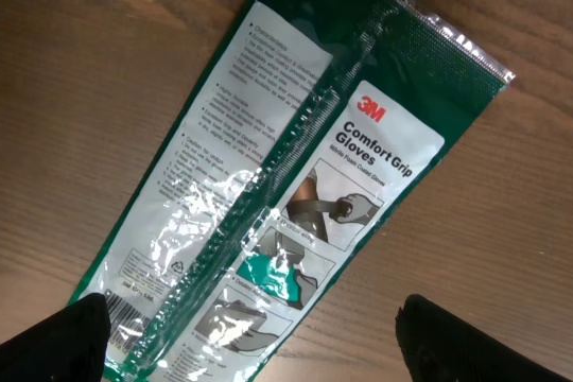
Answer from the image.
What is the distance that the fingertips are from the barcode? Use cm. A rough figure will do. -> 16cm.
Vertical misalignment, gripper frame, to the package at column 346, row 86: how much and which way? Use cm. A rough figure will do. -> Up: 4cm.
so is the package left of the tool tip or what
True or false? -> False.
Along the approach axis, how far is the package ahead of the jaws? Use cm. A rough figure will do. -> 11cm.
